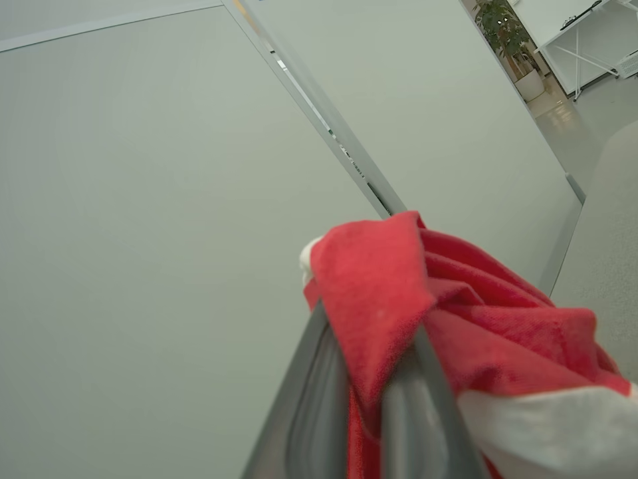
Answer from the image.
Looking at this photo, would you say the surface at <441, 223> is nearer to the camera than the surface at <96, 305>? no
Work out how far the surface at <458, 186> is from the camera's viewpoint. Close to 33.3 inches.
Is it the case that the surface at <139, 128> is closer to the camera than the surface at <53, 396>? no
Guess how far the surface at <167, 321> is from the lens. 18.4 inches or so.
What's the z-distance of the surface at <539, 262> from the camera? I'd estimate 36.9 inches.
